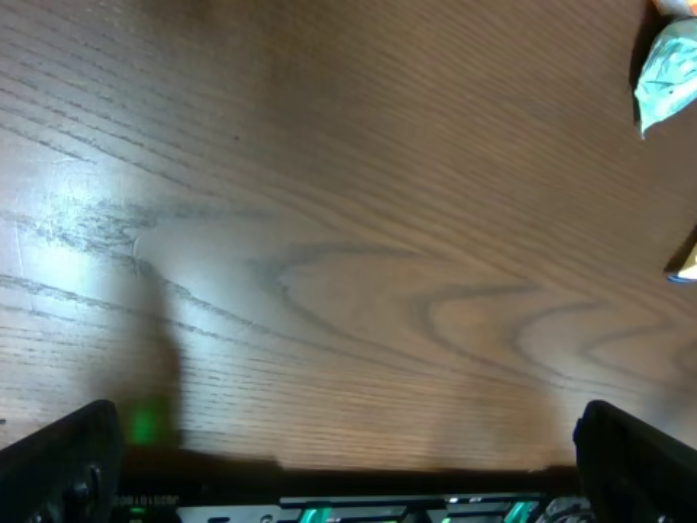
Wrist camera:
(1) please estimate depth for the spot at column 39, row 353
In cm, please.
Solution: 25.4 cm.
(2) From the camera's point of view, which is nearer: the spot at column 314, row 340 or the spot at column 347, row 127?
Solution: The spot at column 347, row 127.
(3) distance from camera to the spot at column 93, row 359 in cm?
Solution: 26.7 cm.
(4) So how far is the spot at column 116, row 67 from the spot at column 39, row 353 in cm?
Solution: 15.9 cm.
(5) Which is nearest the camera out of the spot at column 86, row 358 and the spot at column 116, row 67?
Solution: The spot at column 116, row 67.
